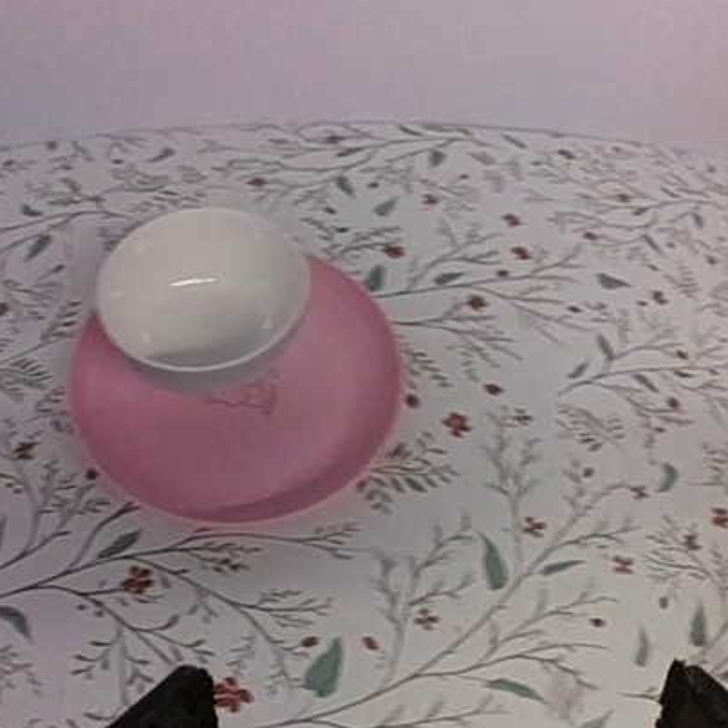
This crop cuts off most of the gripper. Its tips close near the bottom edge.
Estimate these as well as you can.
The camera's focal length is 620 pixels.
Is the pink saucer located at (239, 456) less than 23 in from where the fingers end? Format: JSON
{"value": true}

